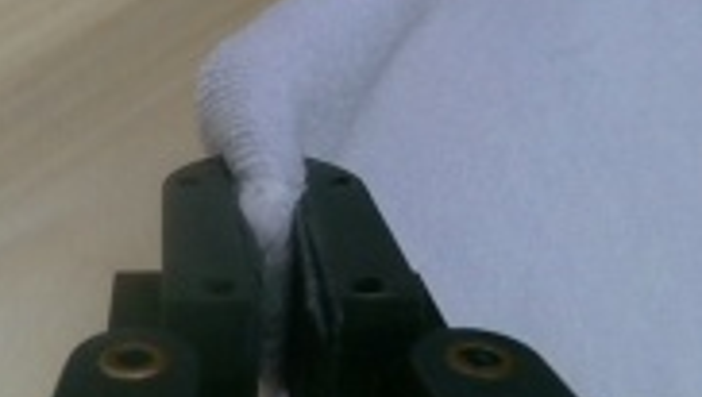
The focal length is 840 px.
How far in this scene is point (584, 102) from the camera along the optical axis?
234 millimetres

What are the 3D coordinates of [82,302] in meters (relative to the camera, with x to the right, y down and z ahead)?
(-0.053, 0.021, 0.161)

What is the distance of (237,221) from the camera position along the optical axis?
0.09 metres

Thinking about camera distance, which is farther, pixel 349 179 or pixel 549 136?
pixel 549 136

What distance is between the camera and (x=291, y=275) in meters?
0.10

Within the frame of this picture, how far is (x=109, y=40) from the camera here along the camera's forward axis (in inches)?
7.81

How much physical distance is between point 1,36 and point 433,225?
110 millimetres

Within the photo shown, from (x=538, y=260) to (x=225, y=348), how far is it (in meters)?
0.14

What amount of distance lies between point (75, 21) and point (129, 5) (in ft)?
0.05

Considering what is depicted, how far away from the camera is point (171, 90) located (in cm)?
20.0

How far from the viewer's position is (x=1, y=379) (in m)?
0.15

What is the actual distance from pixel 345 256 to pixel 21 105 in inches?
4.65

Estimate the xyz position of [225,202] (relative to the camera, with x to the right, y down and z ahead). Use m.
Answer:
(-0.015, 0.000, 0.098)

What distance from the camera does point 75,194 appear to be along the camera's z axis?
0.17 meters

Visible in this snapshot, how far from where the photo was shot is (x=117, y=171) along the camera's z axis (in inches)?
7.10

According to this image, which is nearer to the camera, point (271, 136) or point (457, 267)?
point (271, 136)

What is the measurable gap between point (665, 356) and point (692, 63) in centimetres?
9.0

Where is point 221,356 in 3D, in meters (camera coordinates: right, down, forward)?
(-0.012, 0.015, 0.078)

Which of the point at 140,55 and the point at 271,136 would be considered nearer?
the point at 271,136

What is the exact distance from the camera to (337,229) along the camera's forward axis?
0.09 meters
